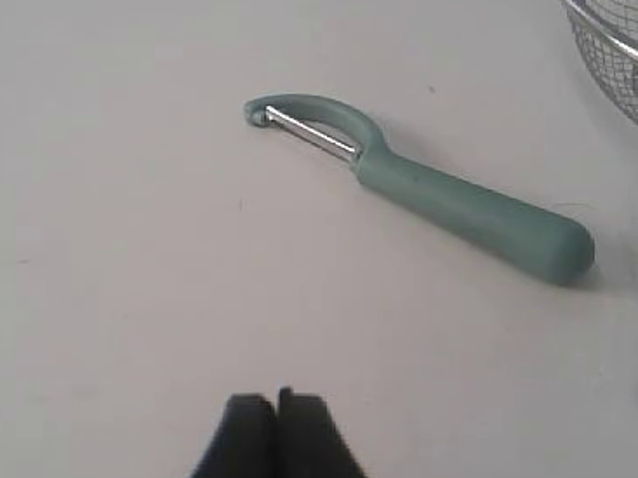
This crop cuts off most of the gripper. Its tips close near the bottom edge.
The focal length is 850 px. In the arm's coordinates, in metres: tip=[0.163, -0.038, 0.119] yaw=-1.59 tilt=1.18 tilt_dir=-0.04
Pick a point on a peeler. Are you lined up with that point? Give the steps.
Peeler: pixel (414, 186)
Spot straight below the gripper: below the image
Gap right in the image ≈ 0.061 m
Gap up in the image ≈ 0.190 m
Image right, in the arm's axes = (cos(yaw), sin(yaw)) = (cos(-1.59), sin(-1.59)) = (-0.019, -1.000)
Image up, in the arm's axes = (-sin(yaw), cos(yaw)) = (1.000, -0.019)
Move = gap right · image right + gap up · image up = 0.061 · (-0.019, -1.000) + 0.190 · (1.000, -0.019) = (0.189, -0.065) m
Goal = tip + move = (0.163, -0.038) + (0.189, -0.065) = (0.352, -0.103) m
Distance to move = √(0.189² + (-0.065)²) = 0.200 m
Lined up (within 0.02 m)? 0.200 ≥ 0.02, so no
